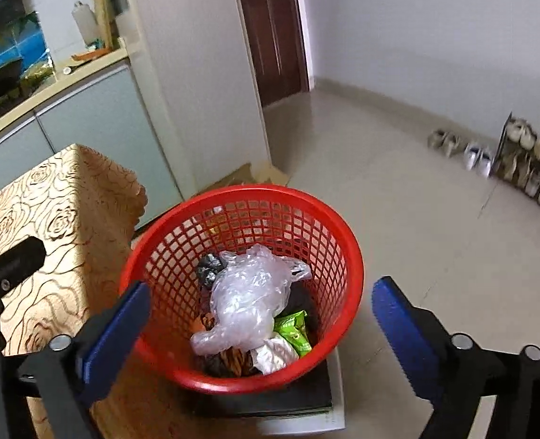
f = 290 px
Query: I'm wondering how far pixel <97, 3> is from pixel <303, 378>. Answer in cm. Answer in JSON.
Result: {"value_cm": 124.8}
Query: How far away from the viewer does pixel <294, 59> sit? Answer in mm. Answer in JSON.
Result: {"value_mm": 1935}
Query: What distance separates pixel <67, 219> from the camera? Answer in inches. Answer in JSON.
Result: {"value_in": 11.9}
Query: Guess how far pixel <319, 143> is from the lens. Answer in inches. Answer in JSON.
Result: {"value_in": 61.3}
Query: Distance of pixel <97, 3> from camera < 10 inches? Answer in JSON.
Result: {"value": false}
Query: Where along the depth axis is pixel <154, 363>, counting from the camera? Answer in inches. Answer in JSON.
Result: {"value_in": 6.9}
